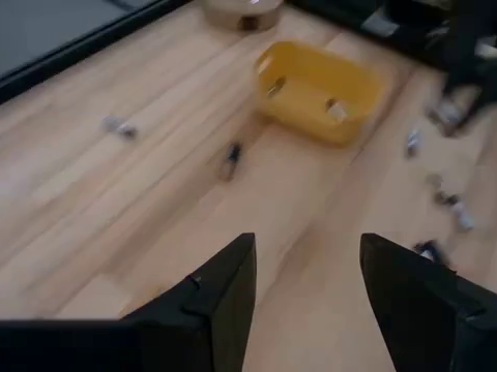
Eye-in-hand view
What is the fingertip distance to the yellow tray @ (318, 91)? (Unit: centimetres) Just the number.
40.0
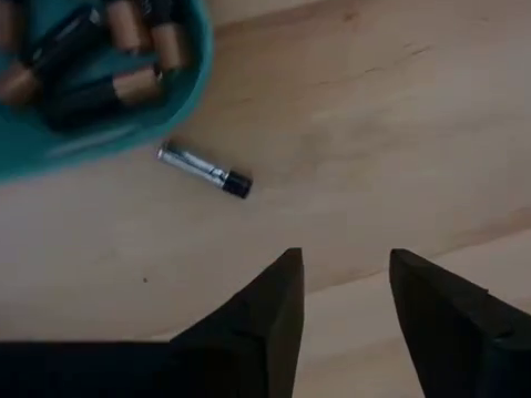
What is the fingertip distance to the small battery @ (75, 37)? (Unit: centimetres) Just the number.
13.3
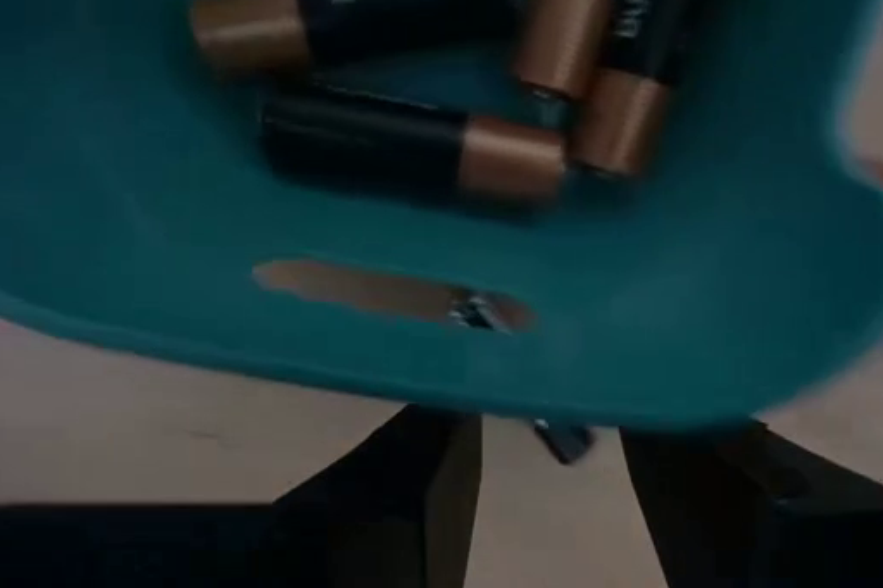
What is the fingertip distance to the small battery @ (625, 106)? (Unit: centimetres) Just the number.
5.3
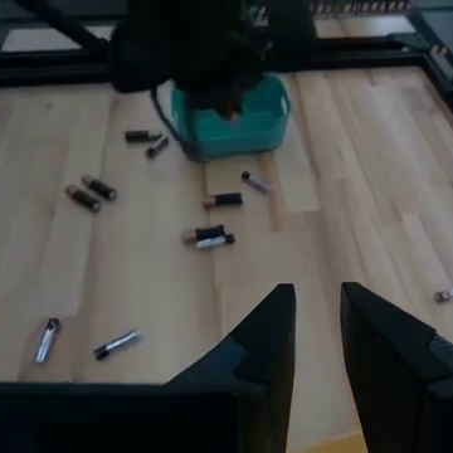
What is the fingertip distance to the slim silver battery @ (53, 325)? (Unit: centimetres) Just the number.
36.5
